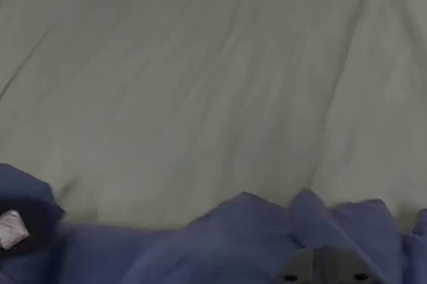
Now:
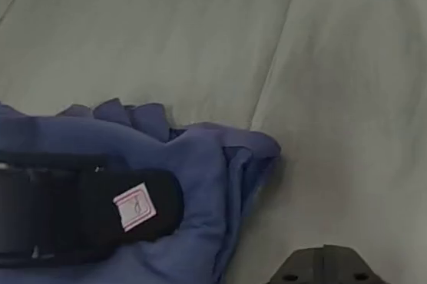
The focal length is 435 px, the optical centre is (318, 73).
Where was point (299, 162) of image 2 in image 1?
hidden
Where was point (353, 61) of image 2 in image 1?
[388, 177]
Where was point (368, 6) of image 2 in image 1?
[403, 121]
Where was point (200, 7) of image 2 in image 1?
[236, 96]
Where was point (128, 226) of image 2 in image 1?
moved
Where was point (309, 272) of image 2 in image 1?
on the gripper
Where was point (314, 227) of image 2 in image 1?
out of view
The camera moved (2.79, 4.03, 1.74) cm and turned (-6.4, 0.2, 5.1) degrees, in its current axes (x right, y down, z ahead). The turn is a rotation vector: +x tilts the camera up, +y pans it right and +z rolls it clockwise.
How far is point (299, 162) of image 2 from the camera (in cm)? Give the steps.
In image 1: hidden, so can't triangulate
Estimated depth: about 23.6 cm
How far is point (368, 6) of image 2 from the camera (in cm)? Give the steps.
In image 1: (403, 121)
Lens distortion: small
Without the rotation = (403, 121) rotated by (6.4, -0.2, -5.1) degrees = (403, 65)
Shift in y = 65 - 6 = 59 px
Pixels from centre = 65 - 73 = -8 px
Depth = (focal length * move down - pixels from centre * move ahead) / shift = (435 * 4.03 - (-8) * 1.74) / 59 = (1753.05 - (-13.92)) / 59 = 1766.97 / 59 = 29.9 cm
